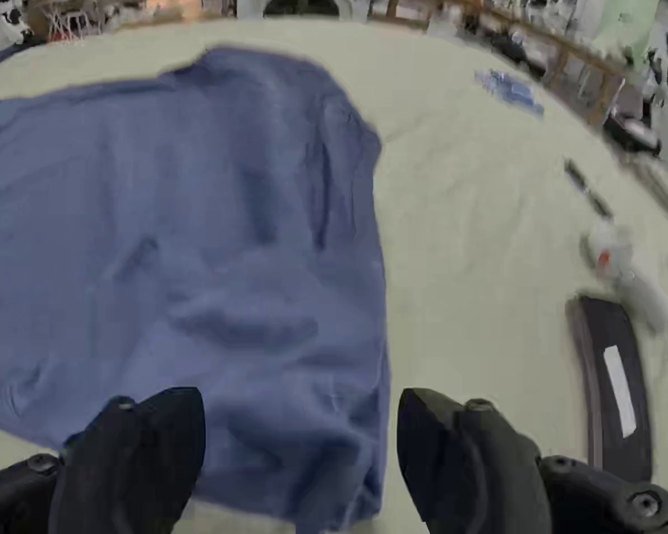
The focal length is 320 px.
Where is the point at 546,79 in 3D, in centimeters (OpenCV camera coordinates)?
(286.0, -236.7, 312.6)

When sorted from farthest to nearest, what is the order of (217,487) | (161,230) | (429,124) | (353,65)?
(353,65)
(429,124)
(161,230)
(217,487)

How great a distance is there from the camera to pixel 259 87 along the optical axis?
328mm

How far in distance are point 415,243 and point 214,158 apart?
197 millimetres

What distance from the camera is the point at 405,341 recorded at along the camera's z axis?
0.624ft

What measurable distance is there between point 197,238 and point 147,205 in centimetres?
6.5

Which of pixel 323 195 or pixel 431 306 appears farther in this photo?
pixel 323 195

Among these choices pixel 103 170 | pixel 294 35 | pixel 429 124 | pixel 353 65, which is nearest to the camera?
pixel 103 170

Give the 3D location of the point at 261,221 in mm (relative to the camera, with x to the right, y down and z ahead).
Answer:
(-54, -34, 231)

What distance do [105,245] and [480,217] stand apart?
31.7cm

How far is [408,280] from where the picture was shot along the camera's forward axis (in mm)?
218

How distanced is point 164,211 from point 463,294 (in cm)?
23.7

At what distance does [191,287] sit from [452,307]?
174mm

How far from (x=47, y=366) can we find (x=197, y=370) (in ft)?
0.363

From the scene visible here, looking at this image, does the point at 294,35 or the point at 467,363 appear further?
the point at 294,35

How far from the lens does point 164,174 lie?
256 mm

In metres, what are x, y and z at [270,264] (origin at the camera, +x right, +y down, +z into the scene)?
(-0.041, -0.002, 0.205)

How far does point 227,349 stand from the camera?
16.7 centimetres

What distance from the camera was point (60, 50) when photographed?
1.761ft

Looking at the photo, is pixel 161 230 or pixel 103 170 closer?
pixel 161 230

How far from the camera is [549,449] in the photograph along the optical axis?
0.508 feet

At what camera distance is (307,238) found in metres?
0.223

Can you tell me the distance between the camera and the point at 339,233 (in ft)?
0.750
